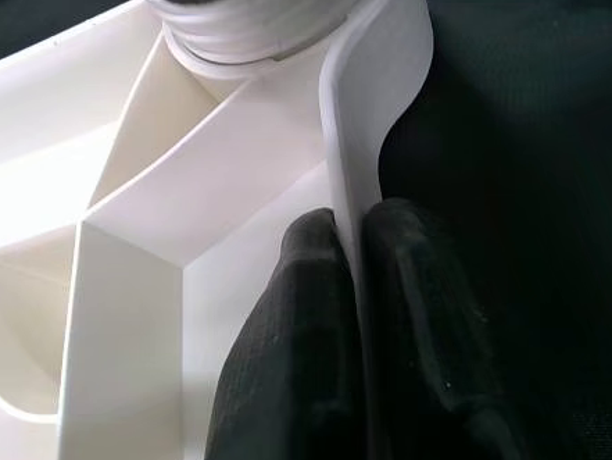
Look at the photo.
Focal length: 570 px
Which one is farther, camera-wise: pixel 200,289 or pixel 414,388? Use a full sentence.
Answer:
Of the two, pixel 200,289 and pixel 414,388, the farther is pixel 200,289.
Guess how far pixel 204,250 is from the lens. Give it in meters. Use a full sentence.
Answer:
The picture puts pixel 204,250 at a depth of 0.15 m.
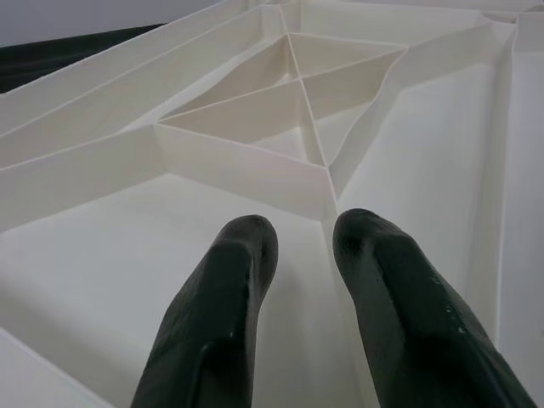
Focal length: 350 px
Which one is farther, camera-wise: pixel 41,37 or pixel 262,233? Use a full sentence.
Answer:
Of the two, pixel 41,37 and pixel 262,233, the farther is pixel 41,37.
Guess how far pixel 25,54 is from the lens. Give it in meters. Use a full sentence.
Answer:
The picture puts pixel 25,54 at a depth of 0.37 m.
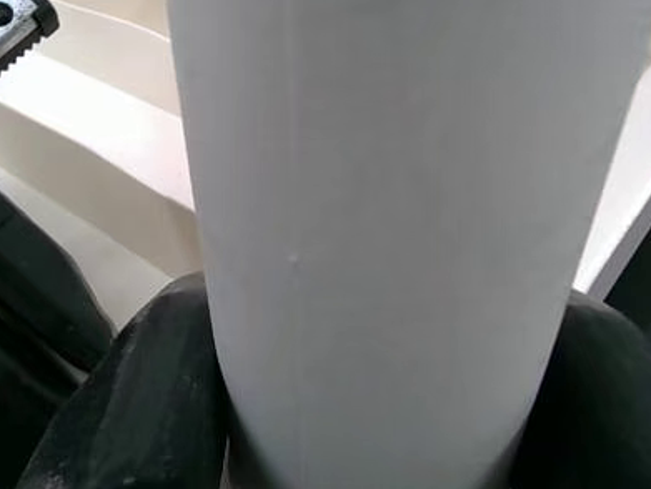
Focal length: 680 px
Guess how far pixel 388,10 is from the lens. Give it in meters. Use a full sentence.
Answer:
The picture puts pixel 388,10 at a depth of 0.05 m.
